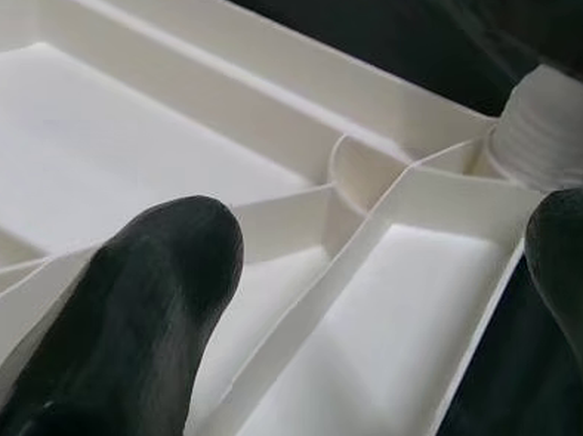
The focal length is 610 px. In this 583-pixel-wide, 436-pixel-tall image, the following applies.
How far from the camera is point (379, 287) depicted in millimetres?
223

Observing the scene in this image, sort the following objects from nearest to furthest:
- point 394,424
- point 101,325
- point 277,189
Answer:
point 101,325, point 394,424, point 277,189

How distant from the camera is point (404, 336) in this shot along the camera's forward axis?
209 mm

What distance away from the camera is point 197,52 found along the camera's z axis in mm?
293

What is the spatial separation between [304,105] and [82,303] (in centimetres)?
21.9

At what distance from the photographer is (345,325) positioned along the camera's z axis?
0.211 metres

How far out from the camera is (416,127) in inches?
10.49

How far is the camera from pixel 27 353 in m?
0.064

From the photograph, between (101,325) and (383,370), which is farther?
(383,370)

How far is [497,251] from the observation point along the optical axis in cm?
24.1

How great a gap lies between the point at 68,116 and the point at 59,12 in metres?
0.062

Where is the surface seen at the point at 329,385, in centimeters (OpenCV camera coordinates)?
(1.2, 5.3, 19.5)

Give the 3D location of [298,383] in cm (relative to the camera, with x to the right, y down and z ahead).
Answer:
(0.2, 5.2, 19.4)

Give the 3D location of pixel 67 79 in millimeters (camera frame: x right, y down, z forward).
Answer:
(-110, -69, 303)

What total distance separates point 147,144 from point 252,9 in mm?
119

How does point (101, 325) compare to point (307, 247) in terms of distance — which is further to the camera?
point (307, 247)

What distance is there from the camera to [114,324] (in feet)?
0.219

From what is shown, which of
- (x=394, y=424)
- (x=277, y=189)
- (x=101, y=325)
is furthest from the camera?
(x=277, y=189)

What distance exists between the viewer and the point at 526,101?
8.90 inches

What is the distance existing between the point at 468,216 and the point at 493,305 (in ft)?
0.134

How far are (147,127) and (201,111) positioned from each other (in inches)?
1.04

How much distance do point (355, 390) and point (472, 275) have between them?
2.76 inches
